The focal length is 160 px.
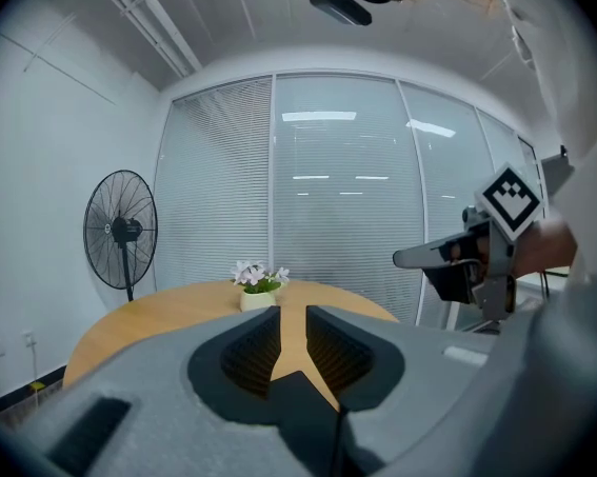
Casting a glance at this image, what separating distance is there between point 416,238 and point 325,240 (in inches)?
26.64

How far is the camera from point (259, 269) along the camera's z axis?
0.552 meters

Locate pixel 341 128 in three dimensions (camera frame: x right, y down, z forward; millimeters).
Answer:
(322, -796, 992)

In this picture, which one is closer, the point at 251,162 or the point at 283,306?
the point at 283,306

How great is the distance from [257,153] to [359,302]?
111.4 cm

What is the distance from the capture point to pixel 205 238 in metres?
1.068

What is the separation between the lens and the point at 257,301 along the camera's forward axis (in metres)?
0.511

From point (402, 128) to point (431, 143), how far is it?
0.935 feet

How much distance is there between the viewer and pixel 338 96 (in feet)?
3.205

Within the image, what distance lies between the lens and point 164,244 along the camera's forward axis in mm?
1086

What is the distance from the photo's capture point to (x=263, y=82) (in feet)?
3.274

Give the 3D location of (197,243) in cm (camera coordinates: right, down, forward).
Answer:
(-76.0, 4.7, 107.2)

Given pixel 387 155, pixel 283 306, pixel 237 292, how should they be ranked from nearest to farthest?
pixel 283 306 → pixel 237 292 → pixel 387 155

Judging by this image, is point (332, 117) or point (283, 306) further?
point (332, 117)

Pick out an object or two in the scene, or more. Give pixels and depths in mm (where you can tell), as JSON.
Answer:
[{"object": "small white pot", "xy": [258, 301], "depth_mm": 513}, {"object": "standing fan", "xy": [120, 232]}, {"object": "blind-covered glass wall", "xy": [345, 196]}]

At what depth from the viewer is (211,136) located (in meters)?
1.035

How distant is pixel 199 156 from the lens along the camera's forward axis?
1045 millimetres

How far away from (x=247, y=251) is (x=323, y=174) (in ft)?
2.422
